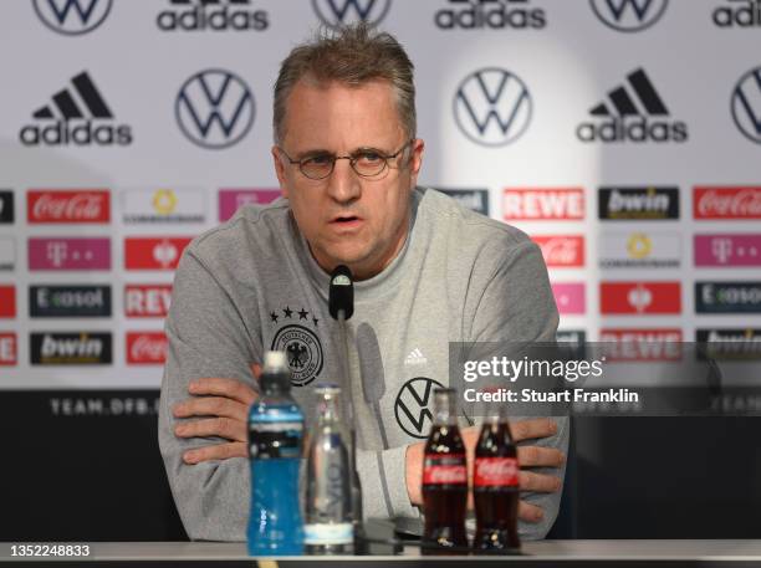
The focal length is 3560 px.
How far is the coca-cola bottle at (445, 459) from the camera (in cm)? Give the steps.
Opposite edges: (445, 387), (444, 548)
Actual span parallel to the image plane: about 19.1 cm
Span in the image = sqrt((445 - 444)^2 + (548 - 387)^2) = 161 px
Depth = focal length * actual span / span in the image = 3560 * 19.1 / 161 = 422.3 cm
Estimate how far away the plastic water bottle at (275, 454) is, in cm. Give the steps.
Opposite edges: (275, 351), (275, 556)
Actual span parallel to the image plane: about 24.3 cm
Span in the image = 556 - 351 = 205 px
Depth = focal length * actual span / span in the image = 3560 * 24.3 / 205 = 422.0 cm
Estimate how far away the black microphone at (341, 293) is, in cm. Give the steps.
Opposite edges: (342, 265), (341, 320)
Actual span parallel to the image plane: about 6.8 cm
Span in the image = sqrt((342 - 341)^2 + (320 - 265)^2) = 55 px
Depth = focal length * actual span / span in the image = 3560 * 6.8 / 55 = 440.1 cm
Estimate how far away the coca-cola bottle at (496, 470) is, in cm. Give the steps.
Opposite edges: (496, 407), (496, 552)
Actual span parallel to the image plane: about 17.1 cm
Span in the image = 552 - 407 = 145 px
Depth = focal length * actual span / span in the image = 3560 * 17.1 / 145 = 419.8 cm
